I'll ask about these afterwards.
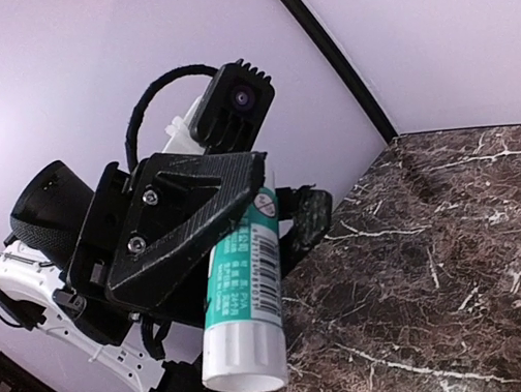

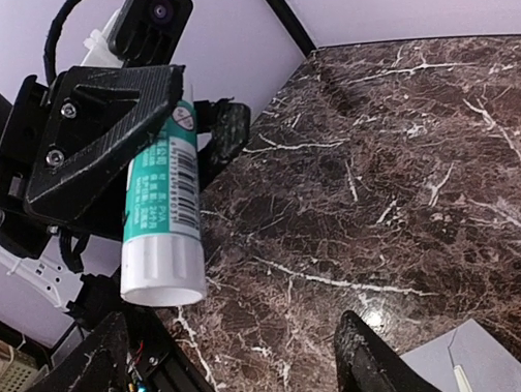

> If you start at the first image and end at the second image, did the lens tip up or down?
down
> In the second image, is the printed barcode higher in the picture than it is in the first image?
yes
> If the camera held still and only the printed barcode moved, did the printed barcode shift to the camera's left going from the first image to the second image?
yes
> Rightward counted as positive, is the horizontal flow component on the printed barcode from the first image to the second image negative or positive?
negative
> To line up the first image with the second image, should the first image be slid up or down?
up
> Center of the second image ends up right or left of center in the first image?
right
